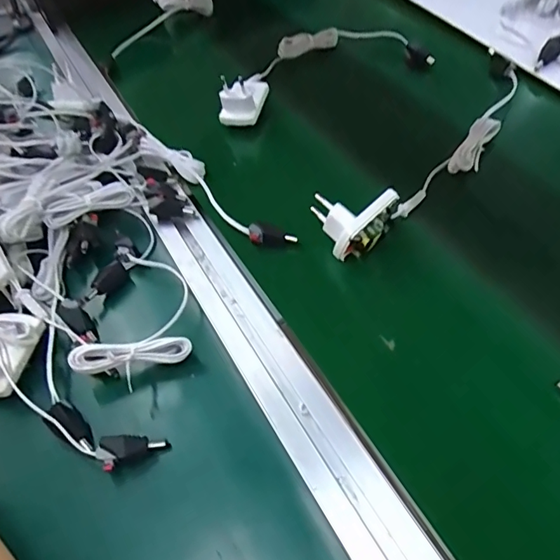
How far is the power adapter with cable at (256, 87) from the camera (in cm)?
55.0
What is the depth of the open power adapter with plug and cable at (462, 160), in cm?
43.7
